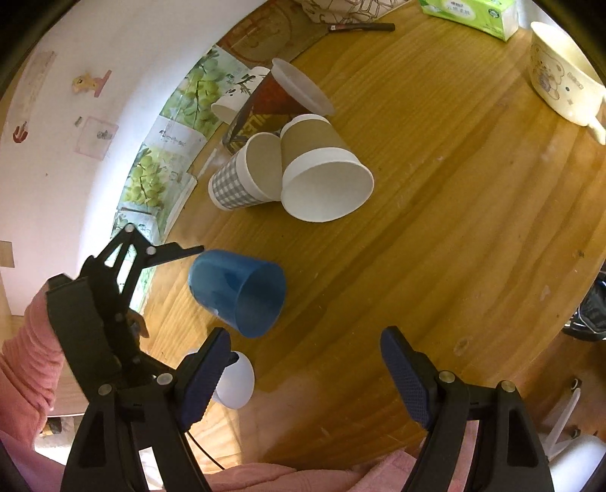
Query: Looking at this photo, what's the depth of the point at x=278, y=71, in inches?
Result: around 6.1 inches
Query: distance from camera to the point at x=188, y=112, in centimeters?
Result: around 31.2 centimeters
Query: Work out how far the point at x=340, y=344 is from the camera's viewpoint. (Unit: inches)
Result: around 7.7 inches
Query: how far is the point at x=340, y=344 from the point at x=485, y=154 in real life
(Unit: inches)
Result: around 8.4 inches
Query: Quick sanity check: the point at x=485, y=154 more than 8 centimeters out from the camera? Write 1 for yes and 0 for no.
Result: 1
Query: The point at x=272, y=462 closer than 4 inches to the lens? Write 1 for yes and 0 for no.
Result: 0
